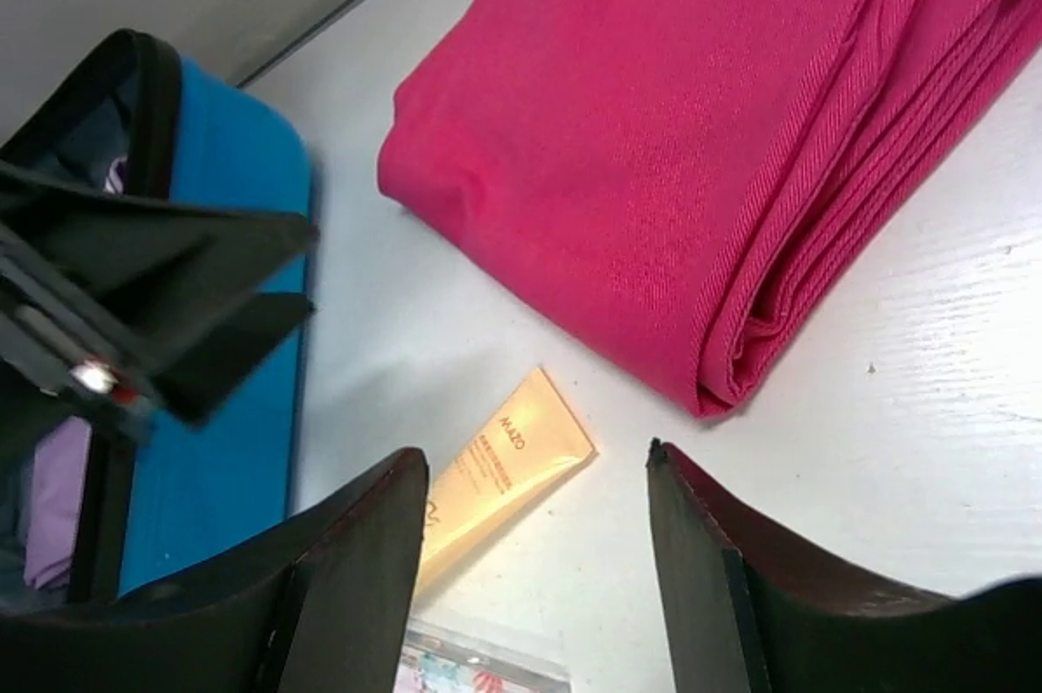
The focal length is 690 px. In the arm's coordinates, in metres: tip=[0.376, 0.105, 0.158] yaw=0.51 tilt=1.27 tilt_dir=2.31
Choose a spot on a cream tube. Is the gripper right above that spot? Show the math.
Cream tube: at (532, 444)
Spot straight below the gripper: (768, 512)
Gap right in the picture ≈ -0.099 m
Gap up in the picture ≈ 0.037 m
Picture right, in the arm's axes = (cos(yaw), sin(yaw)) = (cos(0.51), sin(0.51)) = (0.873, 0.488)
Picture up, in the arm's axes = (-sin(yaw), cos(yaw)) = (-0.488, 0.873)
Move = gap right * picture right + gap up * picture up = -0.099 * (0.873, 0.488) + 0.037 * (-0.488, 0.873) = (-0.104, -0.016) m
Target = tip + move = (0.376, 0.105) + (-0.104, -0.016) = (0.272, 0.089) m
Length of the move = sqrt((-0.104)^2 + (-0.016)^2) = 0.105 m
Lined up (within 0.02 m)? 0.105 >= 0.02, so no
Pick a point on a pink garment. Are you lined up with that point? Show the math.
Pink garment: at (664, 138)
Spot straight below the gripper: (768, 512)
Gap right in the picture ≈ -0.012 m
Gap up in the picture ≈ 0.143 m
Picture right, in the arm's axes = (cos(yaw), sin(yaw)) = (cos(0.51), sin(0.51)) = (0.873, 0.488)
Picture up, in the arm's axes = (-sin(yaw), cos(yaw)) = (-0.488, 0.873)
Move = gap right * picture right + gap up * picture up = -0.012 * (0.873, 0.488) + 0.143 * (-0.488, 0.873) = (-0.080, 0.119) m
Target = tip + move = (0.376, 0.105) + (-0.080, 0.119) = (0.296, 0.224) m
Length of the move = sqrt((-0.080)^2 + 0.119^2) = 0.143 m
Lined up (within 0.02 m)? 0.143 >= 0.02, so no
